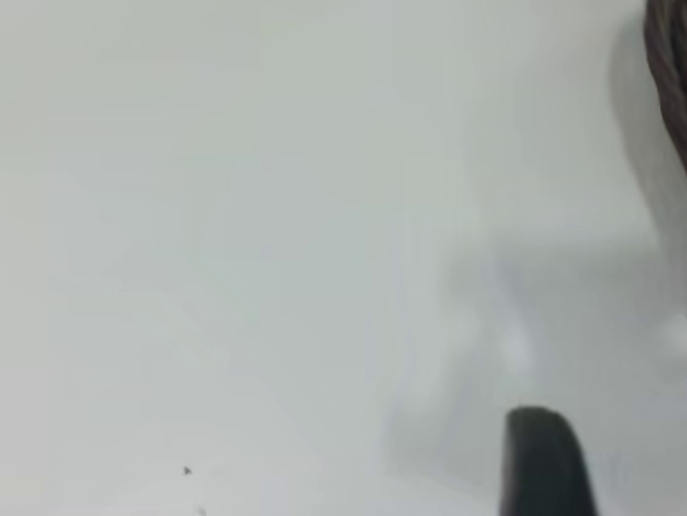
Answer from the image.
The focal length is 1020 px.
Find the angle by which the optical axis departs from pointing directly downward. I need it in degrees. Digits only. 14
